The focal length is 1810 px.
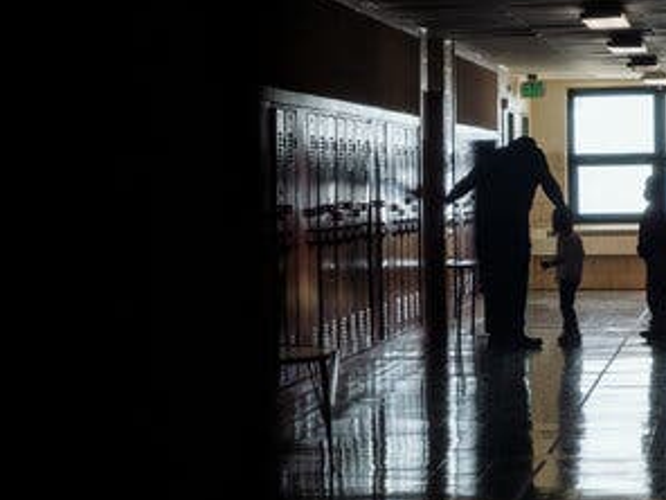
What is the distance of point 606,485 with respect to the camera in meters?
6.36

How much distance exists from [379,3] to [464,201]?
16.9 ft

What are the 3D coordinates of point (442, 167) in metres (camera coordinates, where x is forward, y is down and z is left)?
(14.45, -0.66, -0.87)

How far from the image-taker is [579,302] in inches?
683

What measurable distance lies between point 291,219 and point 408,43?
4035mm

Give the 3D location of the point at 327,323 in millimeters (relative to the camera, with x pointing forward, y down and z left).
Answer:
(10734, 432, 33)

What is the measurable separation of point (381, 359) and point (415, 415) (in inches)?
115

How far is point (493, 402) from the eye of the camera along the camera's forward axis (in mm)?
9004

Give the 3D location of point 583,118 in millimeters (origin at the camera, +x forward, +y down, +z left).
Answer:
(20563, -1501, -2859)

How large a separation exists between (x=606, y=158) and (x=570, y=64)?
281 centimetres

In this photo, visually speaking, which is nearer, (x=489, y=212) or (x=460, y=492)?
(x=460, y=492)

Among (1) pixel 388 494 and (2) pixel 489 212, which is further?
(2) pixel 489 212

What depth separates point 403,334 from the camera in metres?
13.1

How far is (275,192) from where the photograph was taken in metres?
9.10

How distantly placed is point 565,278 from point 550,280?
8125 millimetres

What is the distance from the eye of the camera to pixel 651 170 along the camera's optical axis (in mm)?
20374

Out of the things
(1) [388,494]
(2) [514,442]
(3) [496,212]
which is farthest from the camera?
(3) [496,212]

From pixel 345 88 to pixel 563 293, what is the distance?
2.42m

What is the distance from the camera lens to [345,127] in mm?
11238

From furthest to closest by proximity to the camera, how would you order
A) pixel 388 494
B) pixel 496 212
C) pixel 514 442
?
pixel 496 212, pixel 514 442, pixel 388 494

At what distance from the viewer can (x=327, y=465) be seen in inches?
276

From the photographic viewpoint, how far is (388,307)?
1262 centimetres
